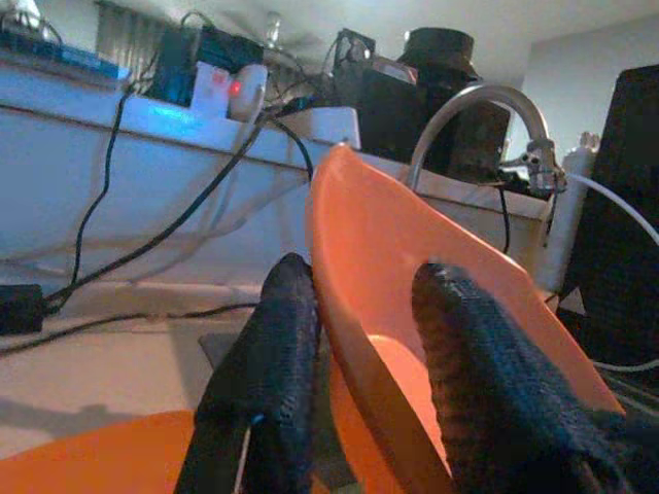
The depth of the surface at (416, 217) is 19.1 centimetres.
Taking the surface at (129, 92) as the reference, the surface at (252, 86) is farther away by 8.1 centimetres.
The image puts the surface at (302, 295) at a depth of 8.1 centimetres.
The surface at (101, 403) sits 30.9 centimetres from the camera.
